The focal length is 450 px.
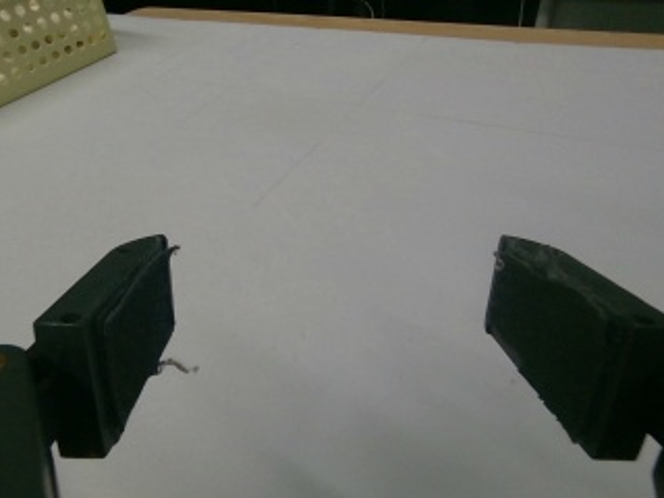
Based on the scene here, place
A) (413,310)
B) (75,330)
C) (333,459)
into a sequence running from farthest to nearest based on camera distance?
(413,310)
(333,459)
(75,330)

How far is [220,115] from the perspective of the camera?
1.143 feet

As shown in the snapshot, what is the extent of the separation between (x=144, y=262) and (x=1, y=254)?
0.226 meters

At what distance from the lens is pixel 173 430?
0.165m

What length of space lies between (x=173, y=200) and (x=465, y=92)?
0.742 ft

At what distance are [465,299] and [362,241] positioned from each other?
0.059 meters

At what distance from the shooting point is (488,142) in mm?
292

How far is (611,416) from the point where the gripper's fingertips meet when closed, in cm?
6.2

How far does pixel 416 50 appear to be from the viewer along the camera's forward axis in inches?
16.00

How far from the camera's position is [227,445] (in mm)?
161

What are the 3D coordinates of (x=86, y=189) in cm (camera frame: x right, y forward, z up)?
(-16.3, 28.6, 3.9)

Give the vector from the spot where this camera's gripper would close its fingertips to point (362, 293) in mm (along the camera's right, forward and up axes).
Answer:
(14, 96, -14)

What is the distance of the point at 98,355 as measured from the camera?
64mm

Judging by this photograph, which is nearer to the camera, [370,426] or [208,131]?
[370,426]

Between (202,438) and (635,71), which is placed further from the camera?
(635,71)

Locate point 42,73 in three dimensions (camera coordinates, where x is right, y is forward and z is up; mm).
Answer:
(-283, 415, 172)

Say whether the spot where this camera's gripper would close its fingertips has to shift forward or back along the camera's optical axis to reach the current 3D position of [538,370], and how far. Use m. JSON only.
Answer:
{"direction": "back", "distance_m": 0.028}

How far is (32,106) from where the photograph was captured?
38.8cm

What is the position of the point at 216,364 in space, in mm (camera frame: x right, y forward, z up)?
(-48, 185, -48)

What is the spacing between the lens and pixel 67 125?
359mm

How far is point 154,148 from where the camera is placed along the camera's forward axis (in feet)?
1.044

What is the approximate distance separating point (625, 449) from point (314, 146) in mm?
258

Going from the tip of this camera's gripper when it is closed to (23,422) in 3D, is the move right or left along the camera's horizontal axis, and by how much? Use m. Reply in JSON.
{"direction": "left", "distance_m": 0.035}

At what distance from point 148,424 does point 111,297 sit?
12.1cm

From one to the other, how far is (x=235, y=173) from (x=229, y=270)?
8.8 centimetres

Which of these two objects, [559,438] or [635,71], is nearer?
[559,438]

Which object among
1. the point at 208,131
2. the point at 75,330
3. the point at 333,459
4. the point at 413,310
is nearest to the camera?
the point at 75,330
